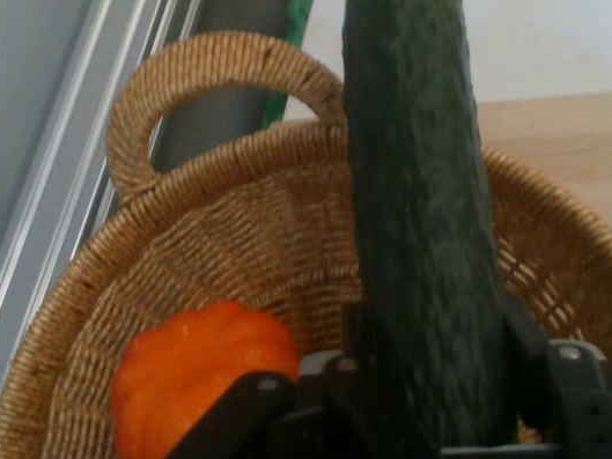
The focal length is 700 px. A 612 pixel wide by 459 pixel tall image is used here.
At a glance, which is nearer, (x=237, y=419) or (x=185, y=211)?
(x=237, y=419)

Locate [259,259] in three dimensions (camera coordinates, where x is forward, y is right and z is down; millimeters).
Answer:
(293, -19, 13)

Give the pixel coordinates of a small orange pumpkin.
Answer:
(192,378)

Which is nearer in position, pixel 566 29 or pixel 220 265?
pixel 220 265

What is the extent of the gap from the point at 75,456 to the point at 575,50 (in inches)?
12.23

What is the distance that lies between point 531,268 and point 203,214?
130 mm

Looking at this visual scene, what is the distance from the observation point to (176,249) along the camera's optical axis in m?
0.287

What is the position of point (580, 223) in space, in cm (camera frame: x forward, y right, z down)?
(24.1, 9.4, -0.2)

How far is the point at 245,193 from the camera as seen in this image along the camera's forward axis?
28.6cm

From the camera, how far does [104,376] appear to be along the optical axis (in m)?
0.274

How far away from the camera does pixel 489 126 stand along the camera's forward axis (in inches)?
13.63

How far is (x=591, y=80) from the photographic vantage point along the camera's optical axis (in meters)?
0.362

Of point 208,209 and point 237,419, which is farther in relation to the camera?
point 208,209

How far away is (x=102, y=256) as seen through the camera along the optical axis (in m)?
0.274

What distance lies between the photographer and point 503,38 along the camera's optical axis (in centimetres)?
38.8

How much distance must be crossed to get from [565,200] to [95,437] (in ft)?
0.634

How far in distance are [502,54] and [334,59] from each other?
0.311 feet

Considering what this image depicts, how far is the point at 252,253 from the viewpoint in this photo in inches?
11.52
